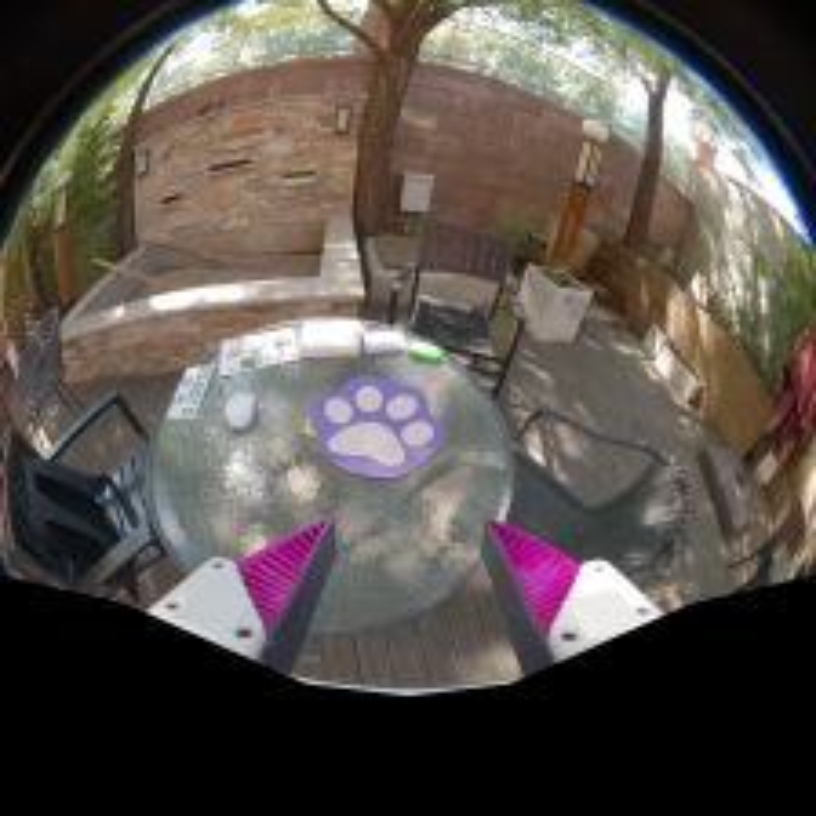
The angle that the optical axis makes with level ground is 45 deg.
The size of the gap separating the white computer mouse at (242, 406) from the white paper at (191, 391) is 9.4 cm.
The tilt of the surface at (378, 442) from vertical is 90 deg.
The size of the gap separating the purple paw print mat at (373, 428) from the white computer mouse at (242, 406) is 11.7 cm.
